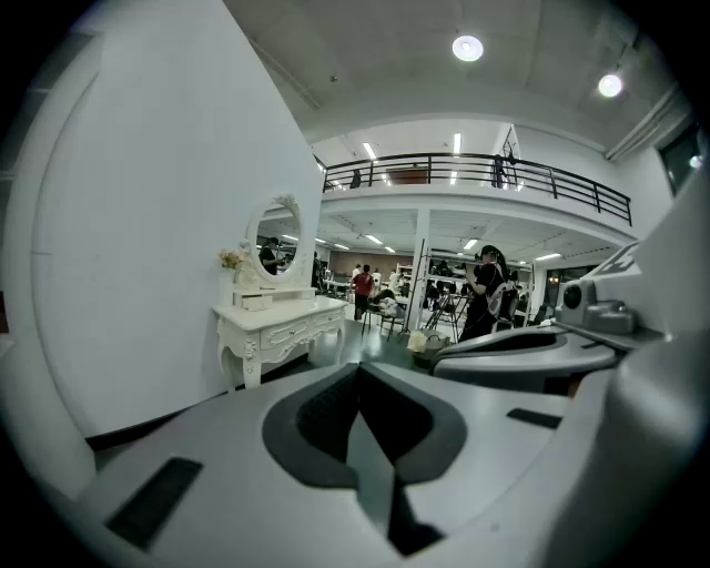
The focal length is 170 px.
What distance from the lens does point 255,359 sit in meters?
0.715

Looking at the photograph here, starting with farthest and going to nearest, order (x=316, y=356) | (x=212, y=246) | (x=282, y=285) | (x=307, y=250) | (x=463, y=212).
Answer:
1. (x=463, y=212)
2. (x=316, y=356)
3. (x=307, y=250)
4. (x=282, y=285)
5. (x=212, y=246)

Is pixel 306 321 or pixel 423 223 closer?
pixel 306 321

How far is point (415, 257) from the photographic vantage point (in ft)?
9.636

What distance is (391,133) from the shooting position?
3637 millimetres

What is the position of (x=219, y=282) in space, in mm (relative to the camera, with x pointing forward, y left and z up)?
(845, 814, 11)

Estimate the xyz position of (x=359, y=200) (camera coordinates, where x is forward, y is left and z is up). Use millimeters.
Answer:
(3296, -109, 1768)

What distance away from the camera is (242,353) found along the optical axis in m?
0.697

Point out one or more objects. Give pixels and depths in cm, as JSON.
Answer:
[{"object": "dressing table", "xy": [277, 327], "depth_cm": 82.3}]

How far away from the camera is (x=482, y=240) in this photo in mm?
3743

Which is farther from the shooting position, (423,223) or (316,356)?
(423,223)

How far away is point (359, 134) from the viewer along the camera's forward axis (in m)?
3.795

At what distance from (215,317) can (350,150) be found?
18.815 ft

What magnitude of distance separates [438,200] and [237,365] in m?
3.539

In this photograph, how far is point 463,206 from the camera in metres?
2.489

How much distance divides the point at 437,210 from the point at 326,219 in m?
3.008

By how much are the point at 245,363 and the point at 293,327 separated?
12.88 inches

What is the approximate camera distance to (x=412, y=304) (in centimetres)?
278.9
